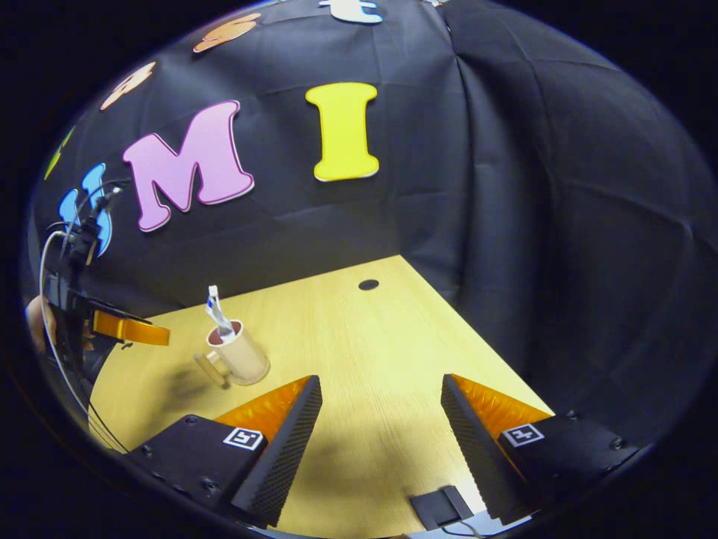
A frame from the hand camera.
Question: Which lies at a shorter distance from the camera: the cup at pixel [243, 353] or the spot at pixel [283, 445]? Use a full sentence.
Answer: Looking at the cup at pixel [243, 353] and the spot at pixel [283, 445], the camera sits closer to the spot at pixel [283, 445].

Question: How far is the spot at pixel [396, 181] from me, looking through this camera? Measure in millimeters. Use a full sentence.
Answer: In camera coordinates, the spot at pixel [396, 181] has a depth of 605mm.

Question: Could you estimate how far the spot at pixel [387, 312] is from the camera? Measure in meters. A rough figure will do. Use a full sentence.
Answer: Measured from the camera, the spot at pixel [387, 312] is 0.50m away.

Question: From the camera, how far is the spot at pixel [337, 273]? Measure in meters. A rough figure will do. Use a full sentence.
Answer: The range from the camera to the spot at pixel [337, 273] is 0.74m.

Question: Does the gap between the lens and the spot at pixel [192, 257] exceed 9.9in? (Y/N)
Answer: Y

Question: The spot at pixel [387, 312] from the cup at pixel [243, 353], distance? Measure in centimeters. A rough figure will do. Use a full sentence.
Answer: From the spot at pixel [387, 312] to the cup at pixel [243, 353] it is 30cm.

